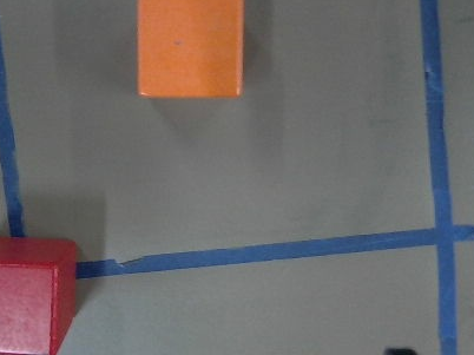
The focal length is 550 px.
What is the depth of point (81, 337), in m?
0.32
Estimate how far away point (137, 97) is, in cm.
30.6
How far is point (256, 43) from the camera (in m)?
0.30
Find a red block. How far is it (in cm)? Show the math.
Pixel: (19, 278)
Edge pixels: (16, 354), (19, 238)
Span in pixels = √((19 - 16)² + (354 - 238)²) = 116 px
Actual span ≈ 6.2 cm
Depth = focal length · actual span / span in pixels = 550 · 6.2 / 116 = 29.4 cm
